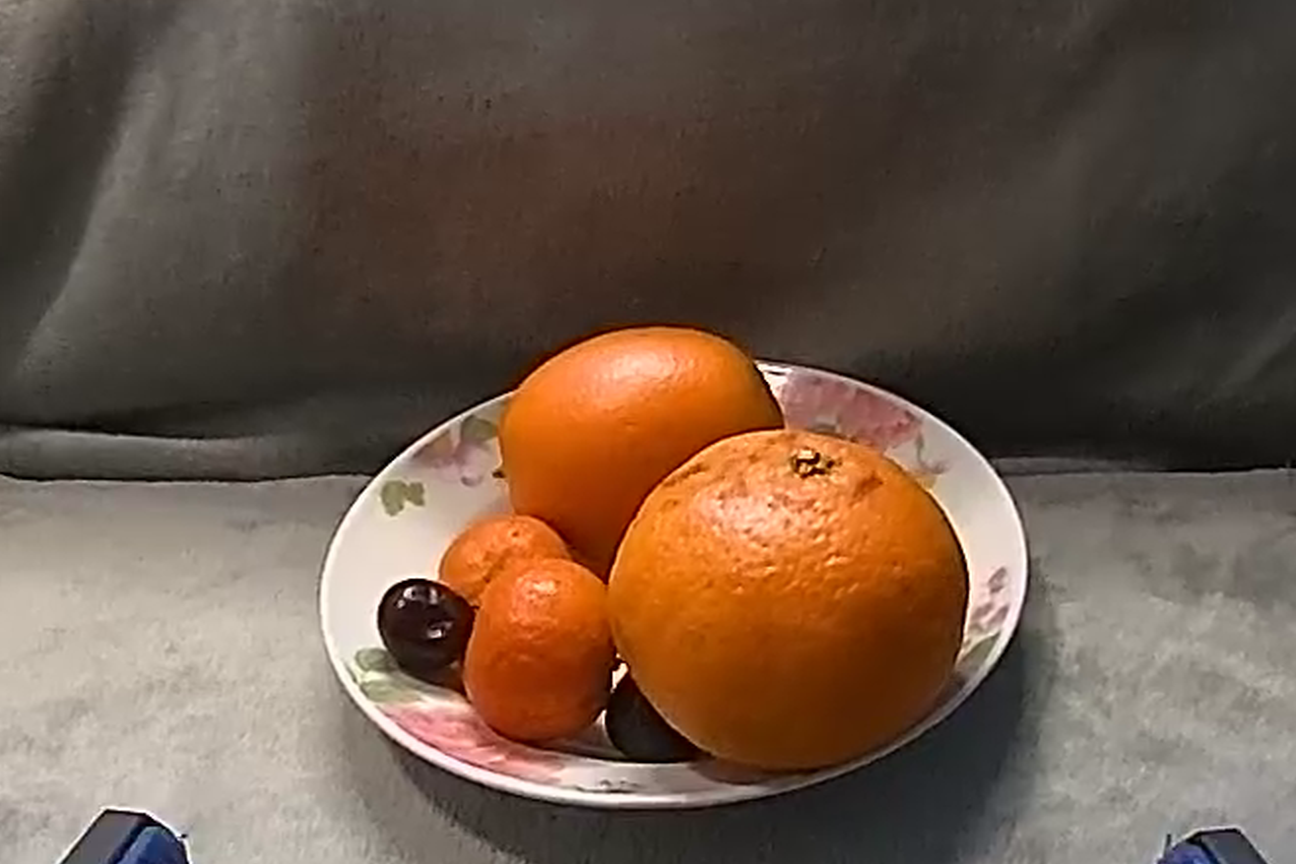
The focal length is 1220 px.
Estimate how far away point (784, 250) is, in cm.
35.5
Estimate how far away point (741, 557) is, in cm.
23.1
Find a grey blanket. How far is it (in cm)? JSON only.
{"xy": [239, 154], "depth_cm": 33.9}
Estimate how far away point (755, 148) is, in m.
0.33
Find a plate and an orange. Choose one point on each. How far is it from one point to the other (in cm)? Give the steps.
Plate: pixel (448, 483), depth ≈ 35.3 cm
Orange: pixel (786, 589), depth ≈ 22.7 cm
Gap across the image ≈ 8.9 cm
Depth gap = 35.3 - 22.7 = 12.6 cm
Straight-line distance = √(gap across the image² + depth gap²) = √(8.9² + 12.6²) = 15.4 cm
